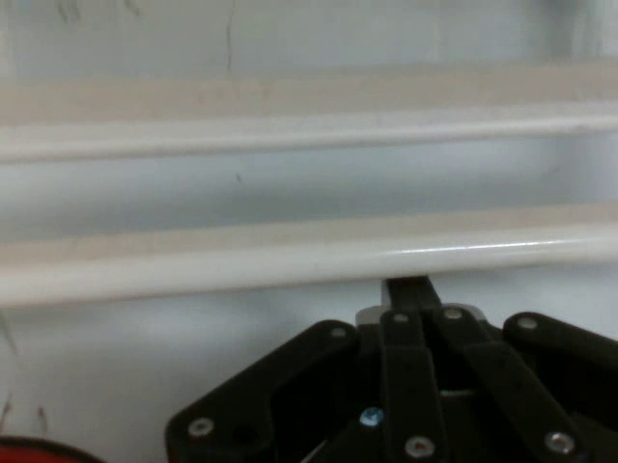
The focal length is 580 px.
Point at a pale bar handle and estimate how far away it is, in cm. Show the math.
Location: (290, 256)
Endpoints: (306, 222), (311, 281)
Apparent size = √((311 - 306)² + (281 - 222)²) = 59 px
Physical size ≈ 1.7 cm
Distance = focal length × physical size / apparent size = 580 × 1.7 / 59 = 16.7 cm
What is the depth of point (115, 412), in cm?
28.1
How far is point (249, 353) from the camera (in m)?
0.285
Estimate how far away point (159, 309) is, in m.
0.282
